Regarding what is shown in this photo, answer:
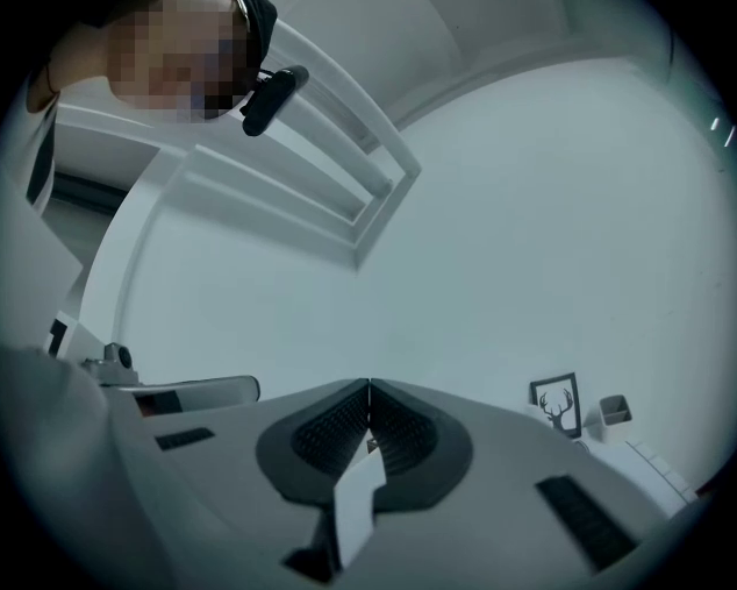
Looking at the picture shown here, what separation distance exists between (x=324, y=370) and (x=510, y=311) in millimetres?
706

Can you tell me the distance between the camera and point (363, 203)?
1.02 metres

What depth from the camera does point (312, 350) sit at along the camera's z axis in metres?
0.65

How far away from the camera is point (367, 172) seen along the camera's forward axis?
803 mm

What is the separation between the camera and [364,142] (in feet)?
4.32

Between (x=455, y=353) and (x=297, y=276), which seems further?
(x=297, y=276)

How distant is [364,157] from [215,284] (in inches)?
33.50

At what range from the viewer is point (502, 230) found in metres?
0.52

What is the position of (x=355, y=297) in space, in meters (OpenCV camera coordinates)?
(-0.070, 0.012, 0.919)

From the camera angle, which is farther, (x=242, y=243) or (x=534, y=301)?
(x=242, y=243)

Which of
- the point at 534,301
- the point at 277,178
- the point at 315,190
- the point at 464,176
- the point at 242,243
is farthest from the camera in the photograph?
the point at 315,190

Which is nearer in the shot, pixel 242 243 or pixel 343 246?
pixel 242 243

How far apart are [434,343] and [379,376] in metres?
0.30

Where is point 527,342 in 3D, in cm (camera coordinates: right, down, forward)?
(49.9, 15.2, 43.0)

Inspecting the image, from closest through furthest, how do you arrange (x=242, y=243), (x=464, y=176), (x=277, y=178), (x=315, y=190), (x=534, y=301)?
1. (x=534, y=301)
2. (x=242, y=243)
3. (x=464, y=176)
4. (x=277, y=178)
5. (x=315, y=190)

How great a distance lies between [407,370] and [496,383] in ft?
1.12

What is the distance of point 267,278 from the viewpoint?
1.961ft

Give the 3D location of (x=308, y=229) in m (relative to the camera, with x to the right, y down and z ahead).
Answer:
(-0.295, -0.320, 0.808)

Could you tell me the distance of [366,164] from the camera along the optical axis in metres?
0.77

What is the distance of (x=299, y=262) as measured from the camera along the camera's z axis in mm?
723

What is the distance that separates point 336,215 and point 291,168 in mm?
373

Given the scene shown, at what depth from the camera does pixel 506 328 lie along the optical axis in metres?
0.48

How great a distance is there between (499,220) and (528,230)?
113 mm
